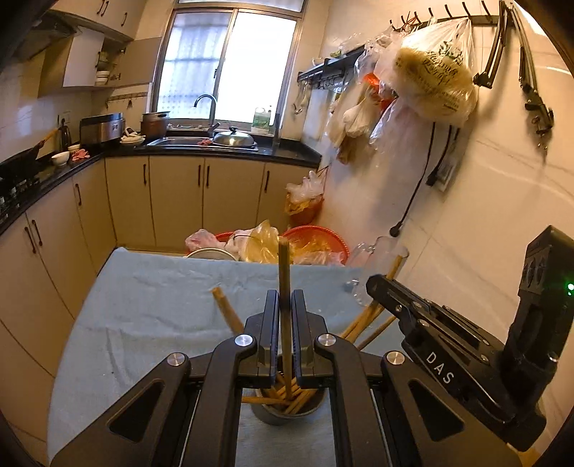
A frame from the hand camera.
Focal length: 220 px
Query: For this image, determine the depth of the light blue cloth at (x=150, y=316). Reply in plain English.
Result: From where the picture was taken, the light blue cloth at (x=150, y=316) is about 328 mm away.
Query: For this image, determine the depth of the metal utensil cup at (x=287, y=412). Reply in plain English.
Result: From where the picture was taken, the metal utensil cup at (x=287, y=412) is about 179 mm away.
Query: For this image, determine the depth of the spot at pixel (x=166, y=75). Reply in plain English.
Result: From where the picture was taken, the spot at pixel (x=166, y=75) is about 1286 mm away.
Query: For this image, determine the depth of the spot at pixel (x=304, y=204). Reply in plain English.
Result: From where the picture was taken, the spot at pixel (x=304, y=204) is about 1205 mm away.
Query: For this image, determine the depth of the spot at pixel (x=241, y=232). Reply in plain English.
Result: From where the picture was taken, the spot at pixel (x=241, y=232) is about 873 mm away.
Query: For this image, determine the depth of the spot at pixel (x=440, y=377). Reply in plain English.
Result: From where the picture was taken, the spot at pixel (x=440, y=377) is about 65 mm away.
